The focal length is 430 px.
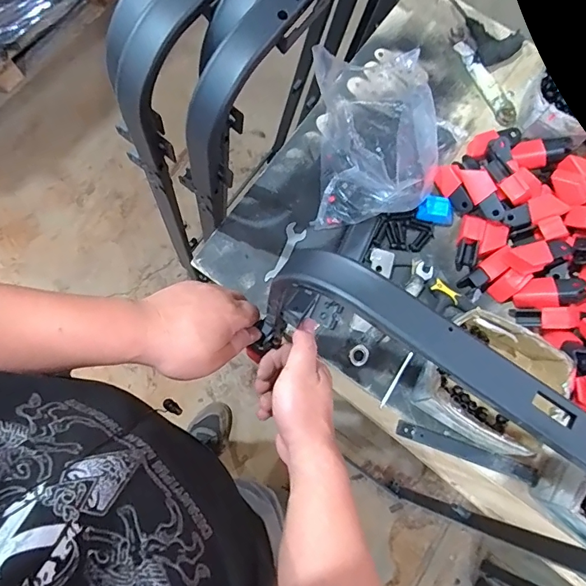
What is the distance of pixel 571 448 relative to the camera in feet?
0.892

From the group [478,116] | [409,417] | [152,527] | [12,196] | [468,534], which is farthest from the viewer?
[12,196]

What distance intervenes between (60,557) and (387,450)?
4.039 feet

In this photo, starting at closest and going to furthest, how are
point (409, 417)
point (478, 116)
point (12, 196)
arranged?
point (409, 417) → point (478, 116) → point (12, 196)

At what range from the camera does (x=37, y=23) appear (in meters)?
1.382

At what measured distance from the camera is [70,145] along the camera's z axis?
1459 mm

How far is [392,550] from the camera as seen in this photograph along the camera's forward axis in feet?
4.069

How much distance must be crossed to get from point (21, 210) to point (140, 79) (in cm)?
129.7

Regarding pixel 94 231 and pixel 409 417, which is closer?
pixel 409 417

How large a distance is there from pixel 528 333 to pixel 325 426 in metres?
0.316

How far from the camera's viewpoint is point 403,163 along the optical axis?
25.65 inches

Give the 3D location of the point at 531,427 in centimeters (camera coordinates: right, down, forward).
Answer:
(14.9, 8.4, 27.1)

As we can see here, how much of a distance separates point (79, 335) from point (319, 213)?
0.371 metres

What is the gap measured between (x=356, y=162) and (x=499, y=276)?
0.846ft

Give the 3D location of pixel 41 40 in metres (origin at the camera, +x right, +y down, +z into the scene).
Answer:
(-0.894, -0.898, 1.542)

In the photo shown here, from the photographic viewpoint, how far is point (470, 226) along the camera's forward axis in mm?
617

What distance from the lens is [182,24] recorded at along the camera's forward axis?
0.350 meters

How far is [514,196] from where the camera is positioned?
608mm

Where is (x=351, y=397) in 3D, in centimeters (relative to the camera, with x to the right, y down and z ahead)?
(15.9, 28.4, 118.1)

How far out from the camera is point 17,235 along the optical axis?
4.596 feet

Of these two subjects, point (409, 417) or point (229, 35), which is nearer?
point (229, 35)

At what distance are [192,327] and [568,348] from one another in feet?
1.574
